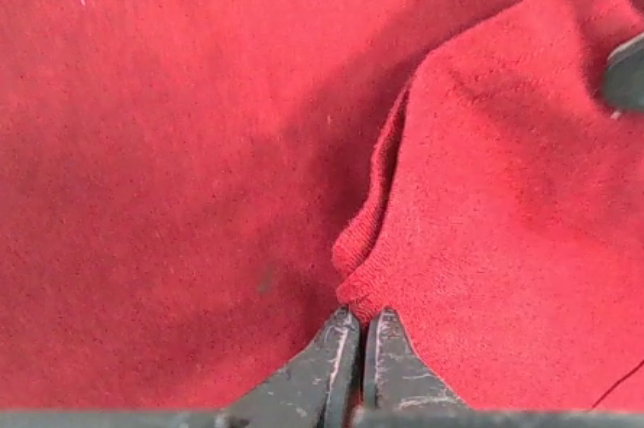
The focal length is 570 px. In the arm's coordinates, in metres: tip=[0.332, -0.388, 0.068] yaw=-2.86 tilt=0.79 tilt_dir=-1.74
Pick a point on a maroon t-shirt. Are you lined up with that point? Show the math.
Maroon t-shirt: pixel (123, 122)
Where the gripper would land, going straight down: (320, 284)
Error right in the picture ~ -0.056 m
Error up in the picture ~ 0.052 m
Picture right, in the arm's axes = (cos(yaw), sin(yaw)) = (cos(-2.86), sin(-2.86)) = (-0.961, -0.278)
Picture up, in the arm's axes = (-sin(yaw), cos(yaw)) = (0.278, -0.961)
Move = error right * picture right + error up * picture up = -0.056 * (-0.961, -0.278) + 0.052 * (0.278, -0.961) = (0.068, -0.034) m
Goal = tip + move = (0.332, -0.388) + (0.068, -0.034) = (0.400, -0.422) m
Distance to move = sqrt(0.068**2 + (-0.034)**2) = 0.076 m
Lined up (within 0.02 m)? 0.076 >= 0.02, so no
